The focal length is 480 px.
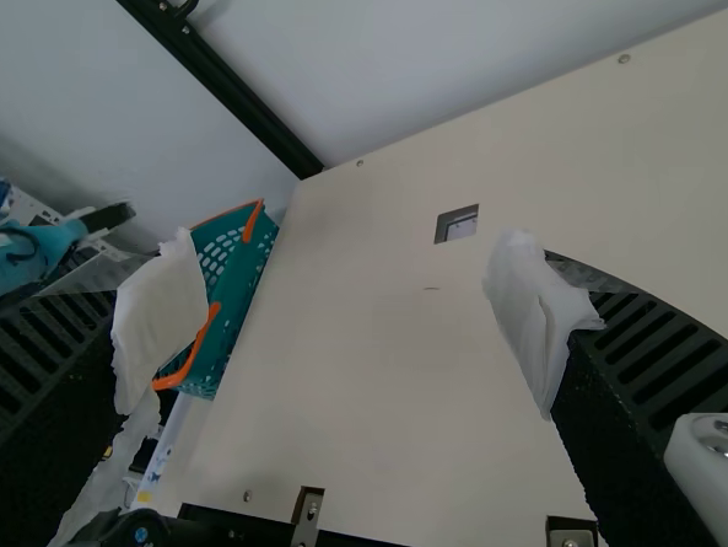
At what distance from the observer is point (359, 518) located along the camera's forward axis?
48.9cm

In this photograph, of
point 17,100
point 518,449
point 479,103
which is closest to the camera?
point 518,449

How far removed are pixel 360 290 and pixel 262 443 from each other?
23.9 cm

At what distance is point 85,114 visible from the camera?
101.8 centimetres

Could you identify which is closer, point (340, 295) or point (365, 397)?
point (365, 397)

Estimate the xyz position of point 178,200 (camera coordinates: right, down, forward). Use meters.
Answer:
(-0.465, -0.182, 1.213)

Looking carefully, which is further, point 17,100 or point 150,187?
point 150,187

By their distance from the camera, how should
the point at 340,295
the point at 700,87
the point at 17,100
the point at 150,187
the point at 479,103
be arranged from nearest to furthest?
the point at 700,87 < the point at 340,295 < the point at 479,103 < the point at 17,100 < the point at 150,187

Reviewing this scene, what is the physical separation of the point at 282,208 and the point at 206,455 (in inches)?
24.13

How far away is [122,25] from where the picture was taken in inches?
31.71

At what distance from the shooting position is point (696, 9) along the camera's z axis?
1.926ft

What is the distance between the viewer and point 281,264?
840mm

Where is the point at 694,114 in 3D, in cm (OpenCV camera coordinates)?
(35.1, -16.8, 49.6)

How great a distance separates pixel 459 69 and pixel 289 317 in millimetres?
466

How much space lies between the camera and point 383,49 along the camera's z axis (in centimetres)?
74.1

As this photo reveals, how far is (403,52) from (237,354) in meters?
0.541

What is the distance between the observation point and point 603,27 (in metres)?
0.634

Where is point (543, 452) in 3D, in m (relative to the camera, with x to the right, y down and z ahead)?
(0.155, 0.155, 0.414)

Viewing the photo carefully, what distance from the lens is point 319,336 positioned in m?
0.678

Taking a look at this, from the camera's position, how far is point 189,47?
767 millimetres

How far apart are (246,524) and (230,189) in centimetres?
76.0

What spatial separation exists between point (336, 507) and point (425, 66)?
0.630 meters

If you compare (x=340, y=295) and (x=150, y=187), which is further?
(x=150, y=187)
